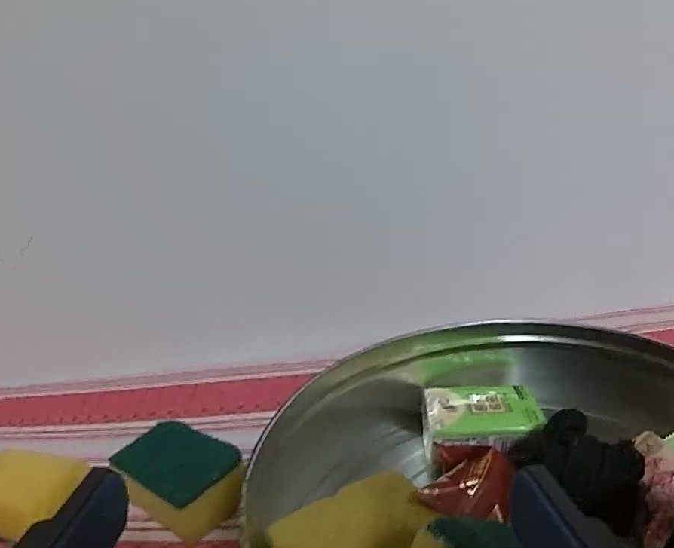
- the metal bowl located at x=594, y=344 to the surface at x=323, y=75 straight line: 0.280 metres
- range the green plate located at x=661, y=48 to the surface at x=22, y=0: No green plate visible
